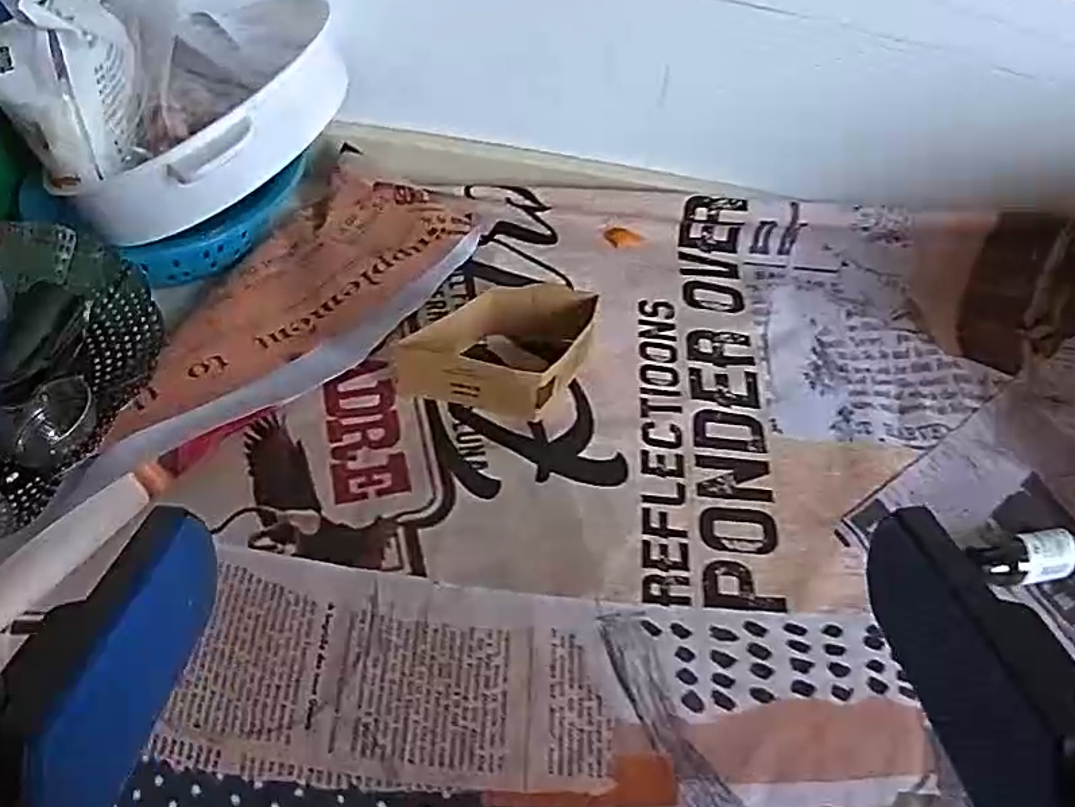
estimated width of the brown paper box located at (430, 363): 8 cm
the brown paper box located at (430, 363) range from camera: 42 cm
